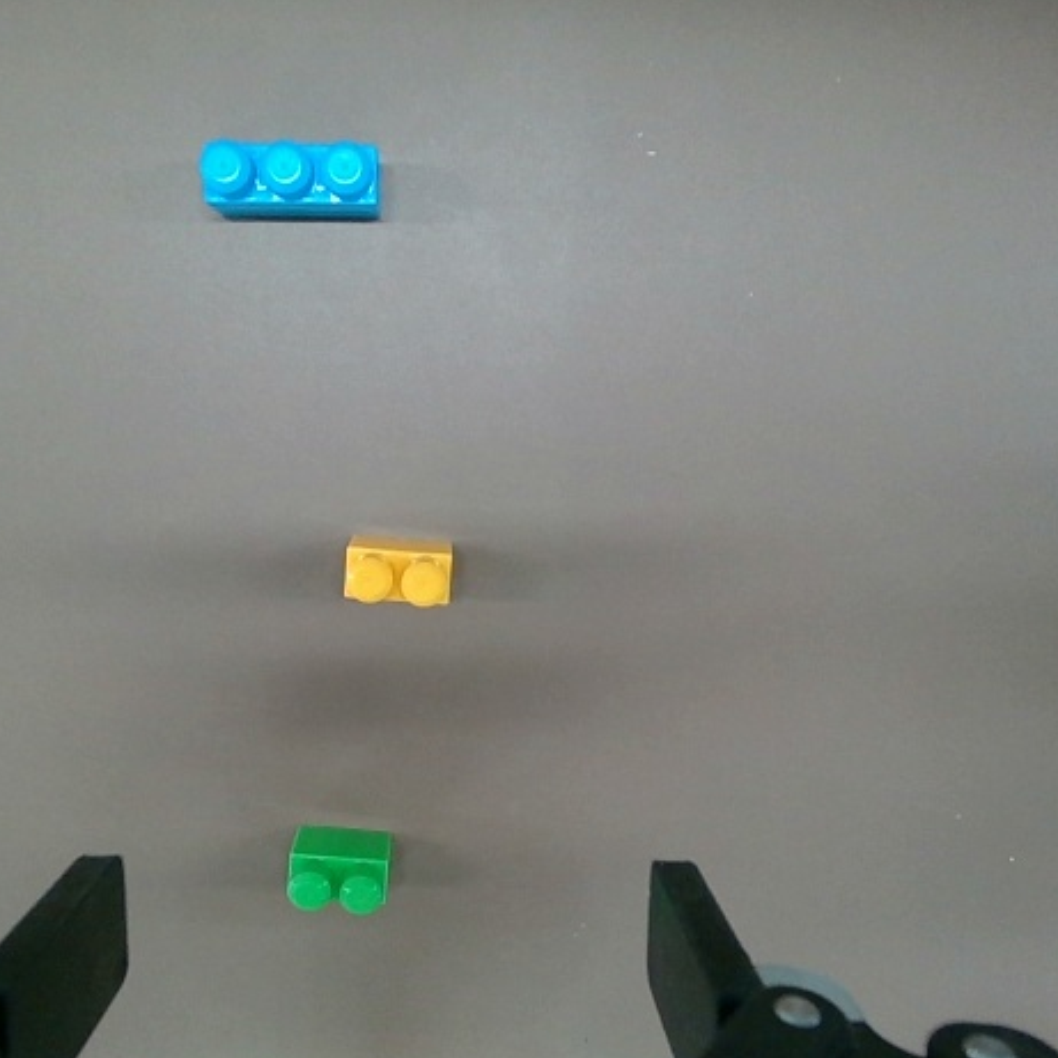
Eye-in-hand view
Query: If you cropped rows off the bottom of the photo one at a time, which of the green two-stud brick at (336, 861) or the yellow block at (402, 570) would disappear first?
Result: The green two-stud brick.
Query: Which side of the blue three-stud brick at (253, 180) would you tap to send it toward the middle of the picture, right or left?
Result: Left.
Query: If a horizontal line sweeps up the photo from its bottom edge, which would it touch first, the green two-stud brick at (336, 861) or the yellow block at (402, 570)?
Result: The green two-stud brick.
